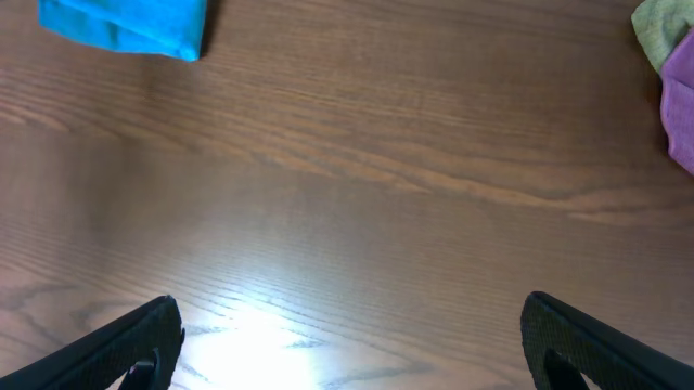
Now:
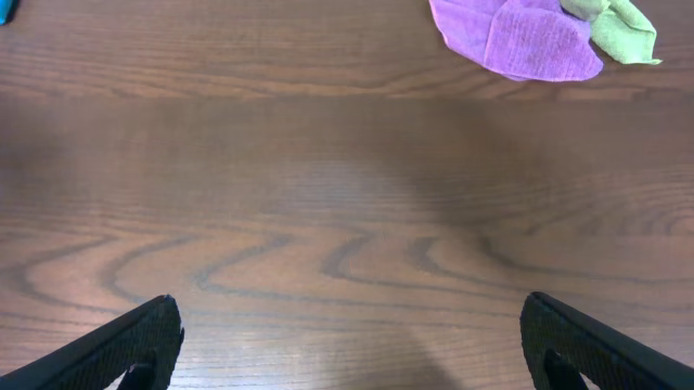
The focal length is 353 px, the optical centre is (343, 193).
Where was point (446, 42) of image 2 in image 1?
[671, 151]
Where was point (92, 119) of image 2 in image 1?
[231, 187]
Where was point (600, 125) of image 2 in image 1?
out of view
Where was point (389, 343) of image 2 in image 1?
out of view
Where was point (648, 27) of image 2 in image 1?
out of view
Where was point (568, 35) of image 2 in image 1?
out of view
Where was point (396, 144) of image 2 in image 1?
[568, 282]
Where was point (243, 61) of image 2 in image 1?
[399, 136]
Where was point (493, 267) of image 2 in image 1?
out of view
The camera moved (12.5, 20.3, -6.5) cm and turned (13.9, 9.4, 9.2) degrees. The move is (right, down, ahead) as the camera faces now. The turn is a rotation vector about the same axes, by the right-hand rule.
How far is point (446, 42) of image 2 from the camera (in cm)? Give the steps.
Same point in image 1: (671, 151)
Lens distortion: small
With the camera's turn undone = (671, 151) rotated by (-13.9, -9.4, -9.2) degrees = (570, 196)
Disparity in y = 196 − 42 = 154 px
Pixels from centre = 196 − 193 = 3 px
Depth = (focal length × move down − pixels from centre × move ahead) / disparity = (353 × 20.3 − 3 × (-6.5)) / 154 = (7165.9 − (-19.5)) / 154 = 7185.4 / 154 = 46.7 cm
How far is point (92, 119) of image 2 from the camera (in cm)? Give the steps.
Same point in image 1: (231, 187)
Lens distortion: small
With the camera's turn undone = (231, 187) rotated by (-13.9, -9.4, -9.2) degrees = (166, 302)
Disparity in y = 302 − 119 = 183 px
Pixels from centre = 302 − 193 = 109 px
Depth = (focal length × move down − pixels from centre × move ahead) / disparity = (353 × 20.3 − 109 × (-6.5)) / 183 = (7165.9 − (-708.5)) / 183 = 7874.4 / 183 = 43.0 cm
